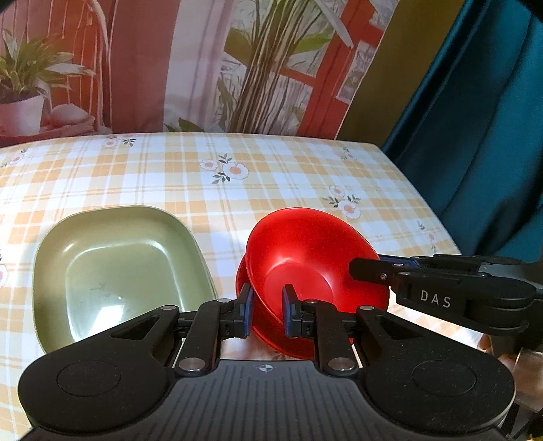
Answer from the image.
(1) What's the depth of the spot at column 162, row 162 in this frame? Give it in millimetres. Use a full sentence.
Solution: The spot at column 162, row 162 has a depth from the camera of 335 millimeters.
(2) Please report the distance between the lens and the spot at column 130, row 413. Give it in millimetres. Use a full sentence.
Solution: From where the picture was taken, the spot at column 130, row 413 is about 37 millimeters away.
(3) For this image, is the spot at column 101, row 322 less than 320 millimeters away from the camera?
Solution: Yes
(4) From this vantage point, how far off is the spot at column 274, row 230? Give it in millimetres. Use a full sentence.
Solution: In camera coordinates, the spot at column 274, row 230 has a depth of 208 millimeters.
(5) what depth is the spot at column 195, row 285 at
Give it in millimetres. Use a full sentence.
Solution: In this image, the depth of the spot at column 195, row 285 is roughly 206 millimeters.
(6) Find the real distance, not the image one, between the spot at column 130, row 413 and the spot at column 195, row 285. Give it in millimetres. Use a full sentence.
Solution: Measured point to point, the spot at column 130, row 413 and the spot at column 195, row 285 are 172 millimeters apart.
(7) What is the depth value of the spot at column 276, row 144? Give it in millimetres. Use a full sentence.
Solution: The spot at column 276, row 144 sits 447 millimeters from the camera.
